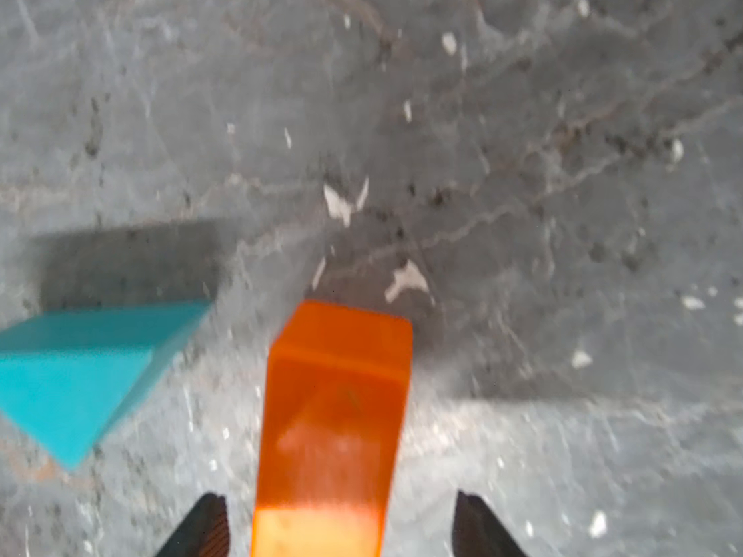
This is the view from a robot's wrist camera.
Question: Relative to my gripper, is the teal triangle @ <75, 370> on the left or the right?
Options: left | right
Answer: left

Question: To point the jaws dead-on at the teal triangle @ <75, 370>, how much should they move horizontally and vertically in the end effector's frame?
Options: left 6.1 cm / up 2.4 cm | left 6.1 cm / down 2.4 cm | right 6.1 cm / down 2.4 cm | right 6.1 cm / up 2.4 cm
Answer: left 6.1 cm / up 2.4 cm

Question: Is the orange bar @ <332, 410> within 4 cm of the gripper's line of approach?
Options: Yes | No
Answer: Yes

